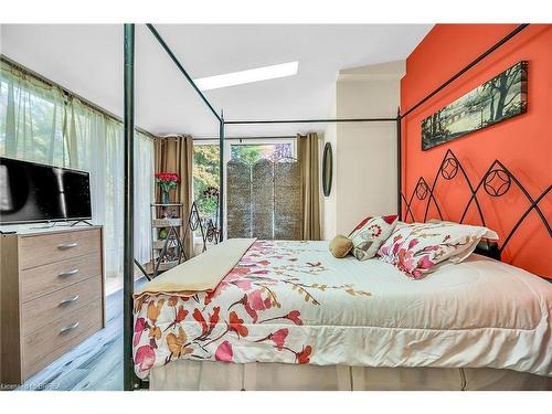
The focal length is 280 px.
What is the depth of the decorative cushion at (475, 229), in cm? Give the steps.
Edges: (428, 220), (499, 239)
True size ≈ 36.4 cm
Apparent size = sqrt((499 - 428)^2 + (239 - 220)^2) = 73 px
Depth = focal length * true size / apparent size = 280 * 36.4 / 73 = 139.6 cm
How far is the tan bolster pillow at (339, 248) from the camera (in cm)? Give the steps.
Edges: (329, 246), (352, 246)
True size ≈ 16.7 cm
Apparent size = 352 - 329 = 23 px
Depth = focal length * true size / apparent size = 280 * 16.7 / 23 = 203.3 cm
